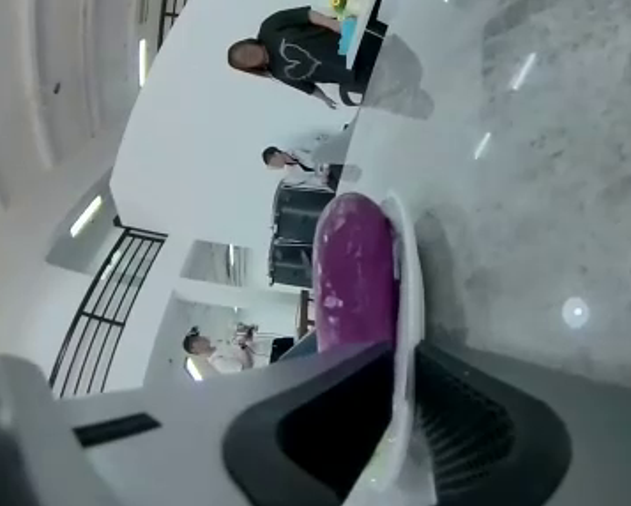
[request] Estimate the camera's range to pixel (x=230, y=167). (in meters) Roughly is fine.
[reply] 3.24 meters
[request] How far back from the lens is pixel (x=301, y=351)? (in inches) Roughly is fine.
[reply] 30 inches
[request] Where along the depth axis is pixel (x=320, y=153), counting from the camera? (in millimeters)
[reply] 1279 millimeters
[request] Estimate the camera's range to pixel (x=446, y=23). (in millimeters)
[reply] 140 millimeters
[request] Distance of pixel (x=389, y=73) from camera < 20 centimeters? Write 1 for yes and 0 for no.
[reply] 0
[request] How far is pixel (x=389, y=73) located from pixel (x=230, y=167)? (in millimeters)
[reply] 3265 millimeters
